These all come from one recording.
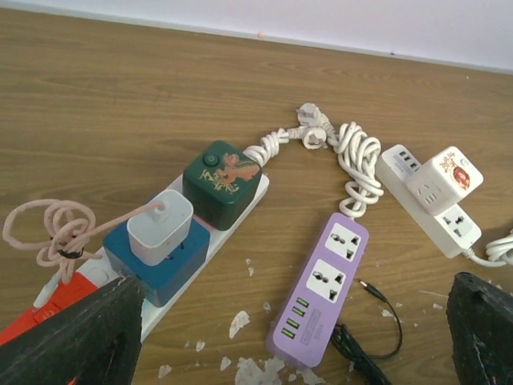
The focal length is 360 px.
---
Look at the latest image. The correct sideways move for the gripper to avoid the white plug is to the left.
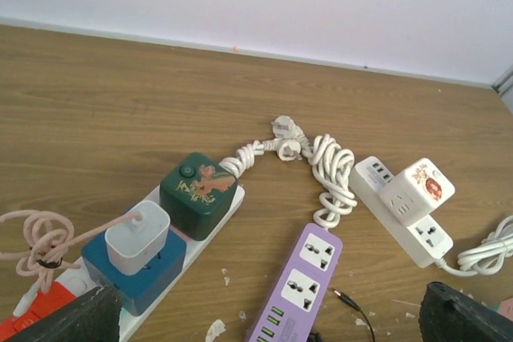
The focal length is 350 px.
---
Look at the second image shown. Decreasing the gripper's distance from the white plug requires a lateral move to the right.
